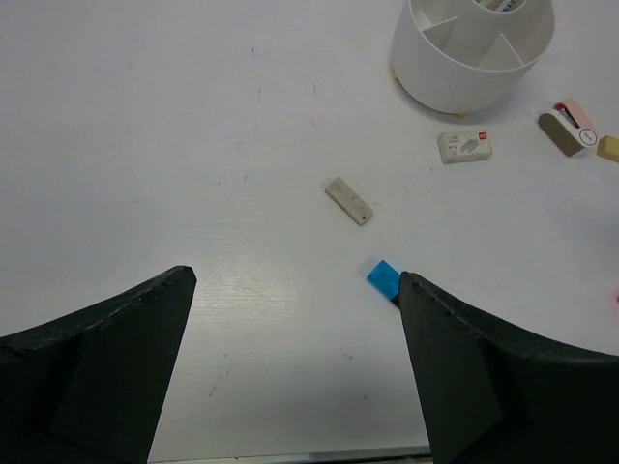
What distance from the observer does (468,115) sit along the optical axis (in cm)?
44.3

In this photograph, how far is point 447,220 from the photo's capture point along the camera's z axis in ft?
1.34

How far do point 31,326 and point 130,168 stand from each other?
17.9 centimetres

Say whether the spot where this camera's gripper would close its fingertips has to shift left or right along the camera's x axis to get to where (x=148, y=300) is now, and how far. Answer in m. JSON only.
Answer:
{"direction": "left", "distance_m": 0.041}

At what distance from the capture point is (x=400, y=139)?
1.409 feet

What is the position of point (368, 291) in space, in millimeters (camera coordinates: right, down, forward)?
(59, 56, 385)

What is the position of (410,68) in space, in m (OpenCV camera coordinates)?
(0.105, -0.174, 0.393)

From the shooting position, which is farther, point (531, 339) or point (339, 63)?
point (339, 63)

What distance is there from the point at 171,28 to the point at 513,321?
50.4 centimetres

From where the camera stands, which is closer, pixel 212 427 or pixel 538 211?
pixel 212 427

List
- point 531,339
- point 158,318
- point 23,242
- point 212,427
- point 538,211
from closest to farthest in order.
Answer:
point 531,339 → point 158,318 → point 212,427 → point 23,242 → point 538,211

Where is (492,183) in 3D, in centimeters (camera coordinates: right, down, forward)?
(20.6, -5.9, 42.4)

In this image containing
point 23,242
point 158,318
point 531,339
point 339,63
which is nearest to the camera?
point 531,339

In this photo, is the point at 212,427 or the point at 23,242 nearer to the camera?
the point at 212,427

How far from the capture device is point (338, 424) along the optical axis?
35.2 cm

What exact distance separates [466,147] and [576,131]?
0.414ft

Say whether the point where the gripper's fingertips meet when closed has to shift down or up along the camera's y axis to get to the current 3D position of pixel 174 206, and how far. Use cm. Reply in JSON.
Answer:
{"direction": "up", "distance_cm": 4.7}

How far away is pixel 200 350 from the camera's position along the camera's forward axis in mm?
360

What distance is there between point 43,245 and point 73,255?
3.2cm

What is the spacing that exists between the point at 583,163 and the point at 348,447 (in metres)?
0.41

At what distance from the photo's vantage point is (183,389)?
351 millimetres

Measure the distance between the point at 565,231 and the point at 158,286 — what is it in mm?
444

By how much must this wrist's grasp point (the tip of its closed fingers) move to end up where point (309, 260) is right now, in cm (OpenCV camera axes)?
(0.6, 0.9, 23.9)

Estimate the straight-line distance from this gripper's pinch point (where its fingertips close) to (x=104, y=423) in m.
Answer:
0.08

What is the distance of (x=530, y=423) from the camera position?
0.06m

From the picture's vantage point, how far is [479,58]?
15.20 inches

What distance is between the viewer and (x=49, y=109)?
1.346 ft
